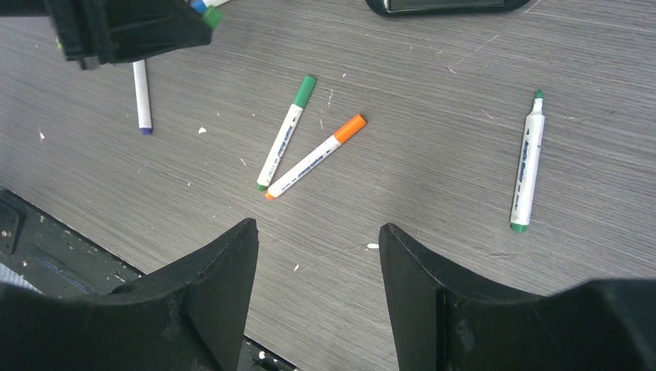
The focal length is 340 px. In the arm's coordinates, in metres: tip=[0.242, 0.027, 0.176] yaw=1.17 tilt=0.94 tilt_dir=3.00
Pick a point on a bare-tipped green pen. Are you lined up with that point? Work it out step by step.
Bare-tipped green pen: at (527, 165)
Where the gripper would land, going straight down: (380, 213)
Gap right in the image ≈ 0.118 m
Gap up in the image ≈ 0.039 m
Image right, in the arm's axes = (cos(yaw), sin(yaw)) = (cos(1.17), sin(1.17)) = (0.390, 0.921)
Image up, in the arm's axes = (-sin(yaw), cos(yaw)) = (-0.921, 0.390)
Move = gap right · image right + gap up · image up = 0.118 · (0.390, 0.921) + 0.039 · (-0.921, 0.390) = (0.010, 0.124) m
New position = tip + move = (0.242, 0.027) + (0.010, 0.124) = (0.252, 0.151) m
Distance to move = √(0.010² + 0.124²) = 0.124 m
Lined up (within 0.02 m)? 0.124 ≥ 0.02, so no
